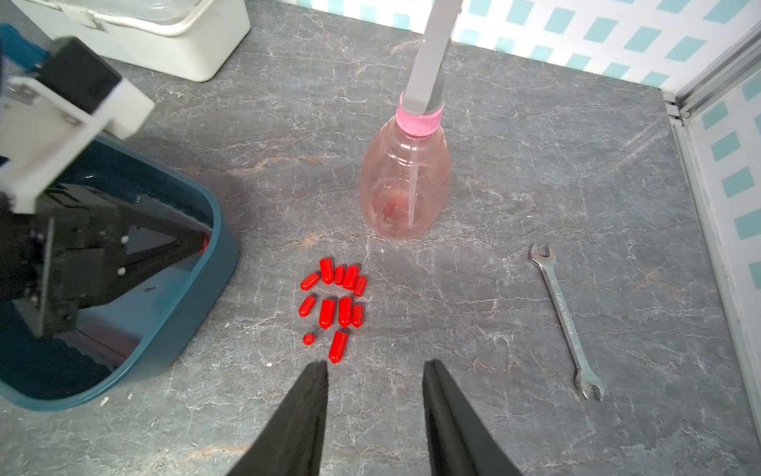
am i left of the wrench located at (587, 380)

Yes.

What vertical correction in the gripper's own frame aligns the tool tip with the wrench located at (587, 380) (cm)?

12.8 cm down.

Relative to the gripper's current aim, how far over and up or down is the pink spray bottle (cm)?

2.2 cm to the right and 3.0 cm up.

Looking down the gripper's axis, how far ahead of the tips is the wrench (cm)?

9.4 cm.

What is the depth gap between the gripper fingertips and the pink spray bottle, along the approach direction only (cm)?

14.3 cm.

